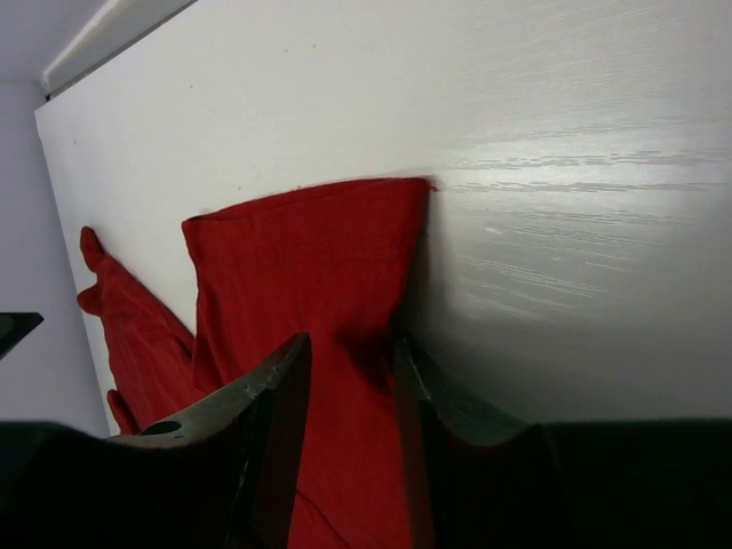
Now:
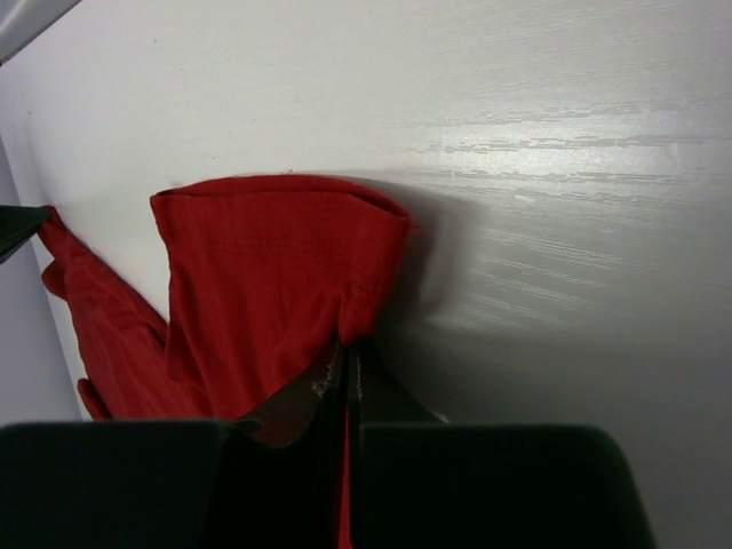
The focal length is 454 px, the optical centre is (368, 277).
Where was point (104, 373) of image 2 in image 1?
[133, 384]
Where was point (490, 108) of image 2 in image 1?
[470, 155]
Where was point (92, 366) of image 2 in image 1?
[121, 378]
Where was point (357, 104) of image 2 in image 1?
[363, 148]
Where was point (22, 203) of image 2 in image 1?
[63, 227]
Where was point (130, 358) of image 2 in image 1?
[161, 372]
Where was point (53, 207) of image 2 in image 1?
[92, 231]
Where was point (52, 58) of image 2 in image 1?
[98, 98]
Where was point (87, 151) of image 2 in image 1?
[126, 180]
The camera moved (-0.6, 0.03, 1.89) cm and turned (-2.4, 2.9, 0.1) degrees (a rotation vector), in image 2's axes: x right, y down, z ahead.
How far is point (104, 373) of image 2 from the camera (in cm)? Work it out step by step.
In image 1: (133, 384)
Lens distortion: small
With the camera's turn undone = (133, 384) rotated by (2.4, -2.9, -0.1) degrees = (106, 367)
Parallax in y = 367 - 373 = -6 px, too small to triangulate
Depth by eye: about 48.5 cm
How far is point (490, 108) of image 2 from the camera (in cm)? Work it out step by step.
In image 1: (470, 155)
Lens distortion: small
With the camera's turn undone = (470, 155) rotated by (2.4, -2.9, -0.1) degrees = (447, 136)
Parallax in x = 447 - 490 = -43 px
Pixels from centre = 447 - 368 = 79 px
Depth = (focal length * move right - pixels from centre * move ahead) / parallax = (454 * (-0.6) - 79 * 1.89) / (-43) = (-272.4 - 149.31) / (-43) = -421.71 / (-43) = 9.8 cm
